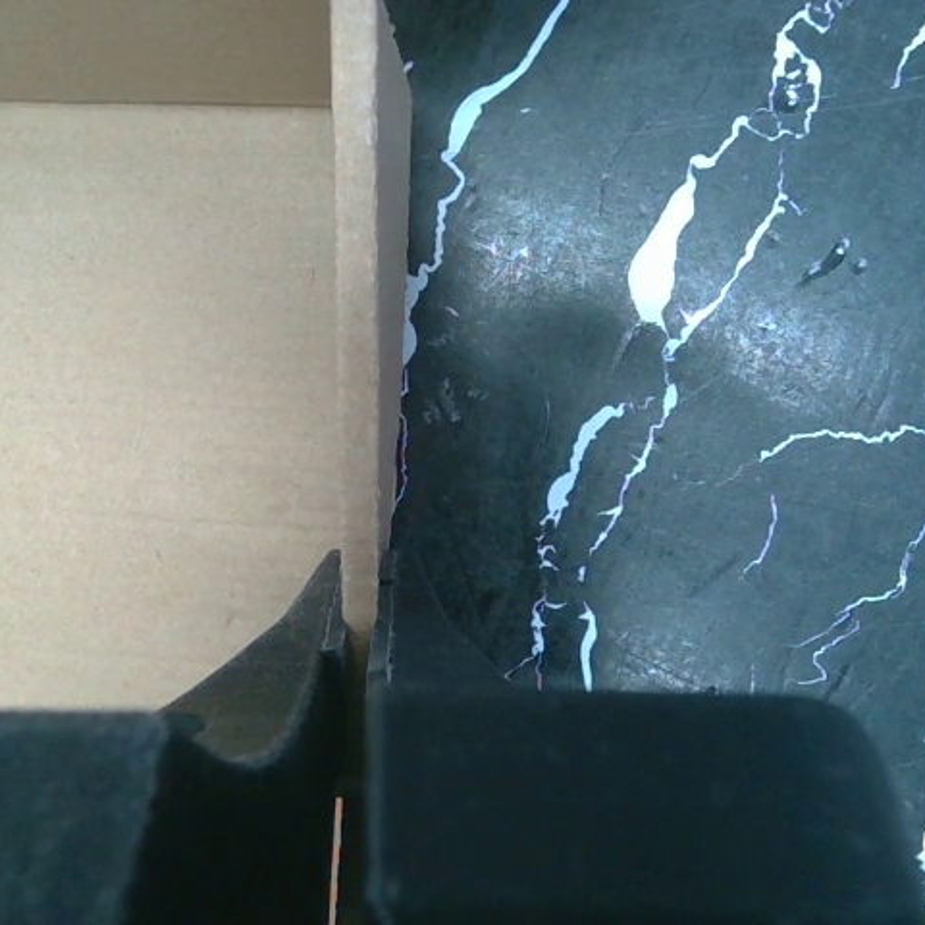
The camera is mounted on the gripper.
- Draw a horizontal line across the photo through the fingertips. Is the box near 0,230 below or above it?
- above
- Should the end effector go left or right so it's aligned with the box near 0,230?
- left
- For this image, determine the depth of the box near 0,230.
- about 16.6 cm
